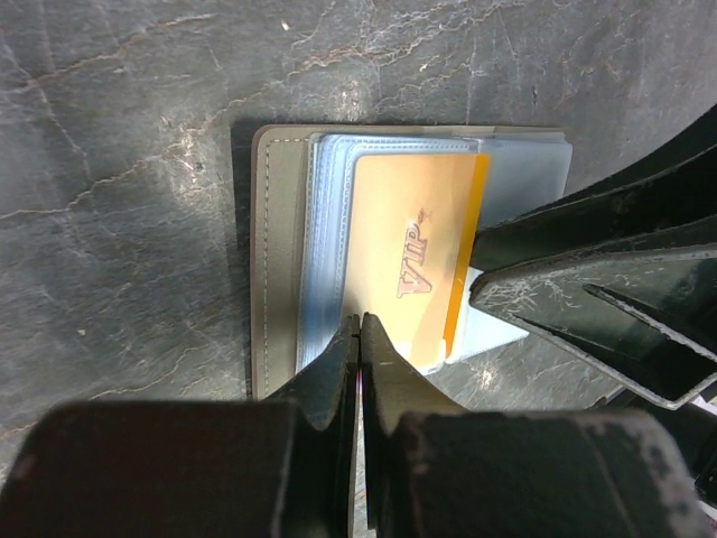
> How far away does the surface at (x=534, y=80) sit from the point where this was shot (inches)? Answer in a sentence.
The surface at (x=534, y=80) has a depth from the camera of 7 inches.
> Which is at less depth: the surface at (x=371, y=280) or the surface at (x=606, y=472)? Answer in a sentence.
For the surface at (x=371, y=280) versus the surface at (x=606, y=472), closer to the camera is the surface at (x=606, y=472).
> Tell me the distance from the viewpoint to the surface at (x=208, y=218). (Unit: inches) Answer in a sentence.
The camera is separated from the surface at (x=208, y=218) by 5 inches.
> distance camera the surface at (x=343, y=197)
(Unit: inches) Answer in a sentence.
The distance from the camera to the surface at (x=343, y=197) comes out to 5 inches.
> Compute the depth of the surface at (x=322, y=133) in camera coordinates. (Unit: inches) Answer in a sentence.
The camera is separated from the surface at (x=322, y=133) by 5 inches.
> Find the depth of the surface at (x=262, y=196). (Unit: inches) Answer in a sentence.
In camera coordinates, the surface at (x=262, y=196) has a depth of 5 inches.
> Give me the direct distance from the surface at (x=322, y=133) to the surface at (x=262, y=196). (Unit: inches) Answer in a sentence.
Taking depth into account, the surface at (x=322, y=133) and the surface at (x=262, y=196) are 1 inch apart.
